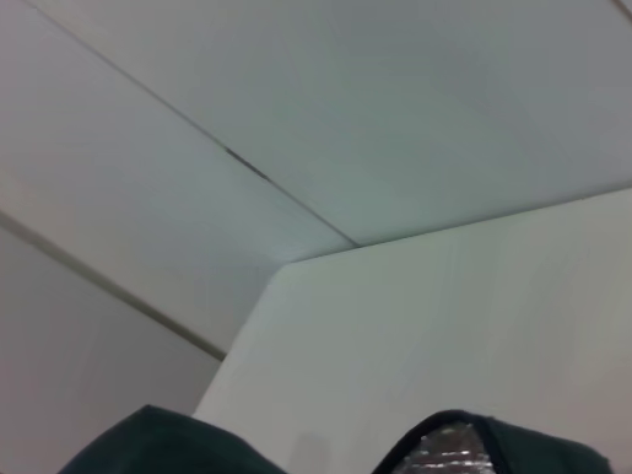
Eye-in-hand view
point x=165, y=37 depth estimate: 21.1 inches.
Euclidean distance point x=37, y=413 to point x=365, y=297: 36.8 inches.
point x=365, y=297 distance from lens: 24.4 inches.
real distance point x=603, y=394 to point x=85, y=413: 46.5 inches.
